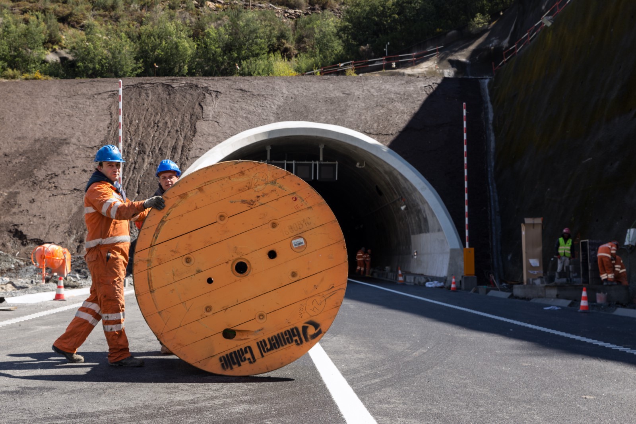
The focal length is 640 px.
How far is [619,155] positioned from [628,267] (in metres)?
3.13

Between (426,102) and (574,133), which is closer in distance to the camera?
(574,133)

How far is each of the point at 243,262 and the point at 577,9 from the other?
1929 cm

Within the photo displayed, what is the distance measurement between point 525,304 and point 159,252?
988cm

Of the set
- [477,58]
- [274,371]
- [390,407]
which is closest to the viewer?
[390,407]

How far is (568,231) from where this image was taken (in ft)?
53.8

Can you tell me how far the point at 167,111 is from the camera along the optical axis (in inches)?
997

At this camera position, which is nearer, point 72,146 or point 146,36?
point 72,146

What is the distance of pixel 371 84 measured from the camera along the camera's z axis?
26266 millimetres

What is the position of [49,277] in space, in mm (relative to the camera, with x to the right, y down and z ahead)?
(-7586, 1845, 18031)

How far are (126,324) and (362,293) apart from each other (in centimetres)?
825

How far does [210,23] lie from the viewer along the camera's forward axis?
64.8 m

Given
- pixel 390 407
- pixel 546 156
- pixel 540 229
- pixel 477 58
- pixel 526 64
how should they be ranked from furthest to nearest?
pixel 477 58
pixel 526 64
pixel 546 156
pixel 540 229
pixel 390 407

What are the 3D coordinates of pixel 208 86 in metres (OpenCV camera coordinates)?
(-4.47, -5.15, 26.11)

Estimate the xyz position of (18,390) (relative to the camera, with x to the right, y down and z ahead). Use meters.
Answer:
(-2.20, 1.31, 4.68)

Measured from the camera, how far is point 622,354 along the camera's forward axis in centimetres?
650

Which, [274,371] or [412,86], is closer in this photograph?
[274,371]

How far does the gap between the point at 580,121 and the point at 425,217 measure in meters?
5.95

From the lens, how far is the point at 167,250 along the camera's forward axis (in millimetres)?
5242

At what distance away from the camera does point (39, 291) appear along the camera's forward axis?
577 inches

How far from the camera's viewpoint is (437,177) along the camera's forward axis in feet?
76.0

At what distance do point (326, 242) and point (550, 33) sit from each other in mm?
19714

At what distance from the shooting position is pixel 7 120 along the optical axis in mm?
25125
